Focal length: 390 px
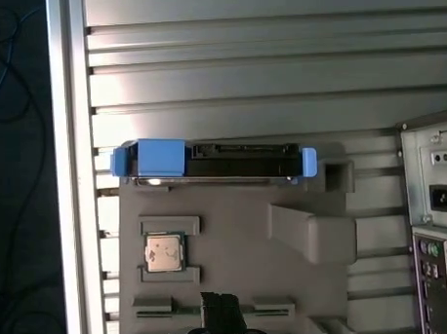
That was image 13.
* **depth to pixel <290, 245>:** 29.8 cm
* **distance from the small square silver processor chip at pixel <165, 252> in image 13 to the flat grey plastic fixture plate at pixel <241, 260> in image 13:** 7.3 cm
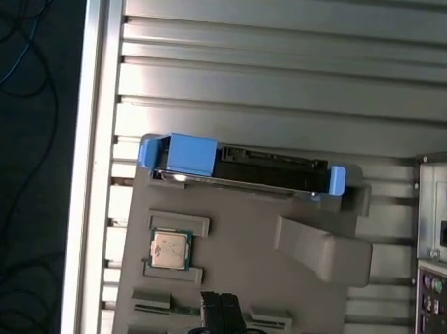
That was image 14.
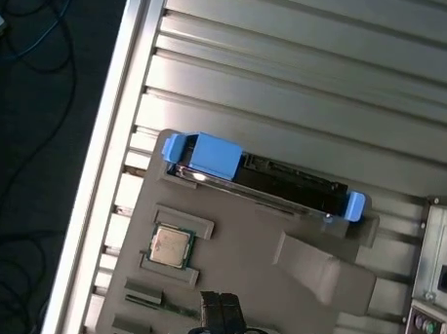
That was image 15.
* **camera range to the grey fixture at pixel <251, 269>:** 37.0 cm
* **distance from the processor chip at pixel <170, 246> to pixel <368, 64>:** 26.5 cm
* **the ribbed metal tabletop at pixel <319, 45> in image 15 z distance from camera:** 39.1 cm
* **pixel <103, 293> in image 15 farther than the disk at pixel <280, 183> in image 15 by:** 13.8 cm
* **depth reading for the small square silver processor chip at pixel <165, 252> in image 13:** 34.9 cm
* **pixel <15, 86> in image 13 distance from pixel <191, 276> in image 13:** 105.3 cm
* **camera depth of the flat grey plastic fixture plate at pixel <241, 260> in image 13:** 36.9 cm
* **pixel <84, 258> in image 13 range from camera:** 36.2 cm
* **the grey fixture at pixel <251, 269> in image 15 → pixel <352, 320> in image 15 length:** 11.5 cm
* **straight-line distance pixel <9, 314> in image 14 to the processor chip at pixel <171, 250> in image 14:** 104.9 cm
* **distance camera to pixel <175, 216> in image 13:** 36.1 cm
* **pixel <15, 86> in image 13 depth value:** 113.6 cm
